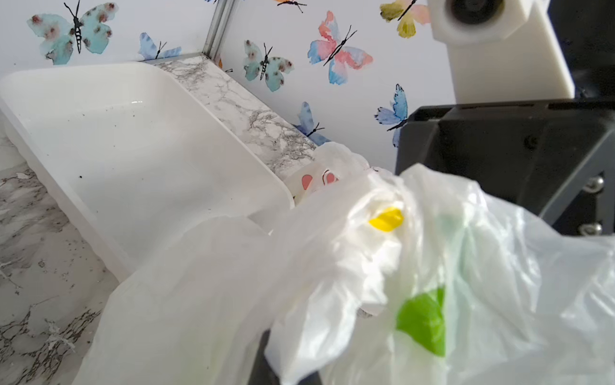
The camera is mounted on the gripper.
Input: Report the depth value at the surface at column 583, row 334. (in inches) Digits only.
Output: 3.6
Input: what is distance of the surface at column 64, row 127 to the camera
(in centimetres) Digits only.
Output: 41.3
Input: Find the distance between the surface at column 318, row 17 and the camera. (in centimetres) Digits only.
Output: 73.1
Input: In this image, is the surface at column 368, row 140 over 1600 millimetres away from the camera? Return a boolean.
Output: false
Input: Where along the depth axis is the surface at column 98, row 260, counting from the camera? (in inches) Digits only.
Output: 13.2
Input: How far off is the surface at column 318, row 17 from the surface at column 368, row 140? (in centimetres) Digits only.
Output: 30.4
